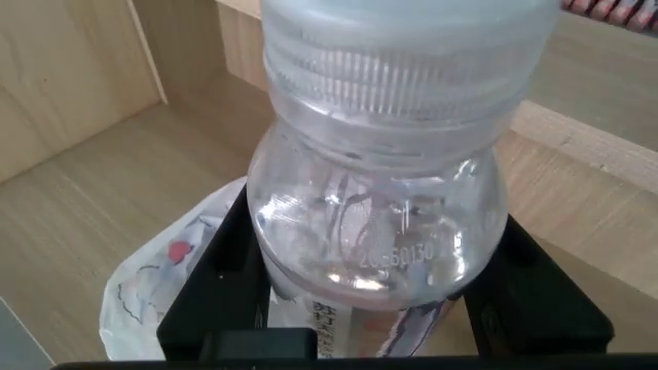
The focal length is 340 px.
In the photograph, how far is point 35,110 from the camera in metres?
0.45

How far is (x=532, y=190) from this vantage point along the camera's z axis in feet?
1.33

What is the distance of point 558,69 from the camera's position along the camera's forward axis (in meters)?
0.22

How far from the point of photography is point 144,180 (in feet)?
1.58

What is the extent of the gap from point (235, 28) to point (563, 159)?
0.52 m

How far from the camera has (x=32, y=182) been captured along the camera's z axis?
1.550 feet

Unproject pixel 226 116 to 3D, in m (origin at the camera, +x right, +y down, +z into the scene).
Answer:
(-0.167, -0.112, 0.566)

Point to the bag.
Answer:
[169,283]

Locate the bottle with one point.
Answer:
(386, 195)

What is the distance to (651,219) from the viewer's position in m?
0.34

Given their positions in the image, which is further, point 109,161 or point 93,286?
point 109,161

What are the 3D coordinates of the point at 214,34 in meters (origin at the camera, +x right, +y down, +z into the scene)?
(-0.196, -0.261, 0.590)

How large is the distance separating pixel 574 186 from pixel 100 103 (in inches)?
25.55

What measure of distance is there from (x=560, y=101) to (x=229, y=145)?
17.20 inches

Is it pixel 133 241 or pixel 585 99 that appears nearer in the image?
pixel 585 99

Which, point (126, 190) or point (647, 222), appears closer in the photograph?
point (647, 222)

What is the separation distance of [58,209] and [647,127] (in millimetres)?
601

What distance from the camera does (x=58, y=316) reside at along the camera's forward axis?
36.4 cm

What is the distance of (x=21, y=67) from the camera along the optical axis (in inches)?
16.41
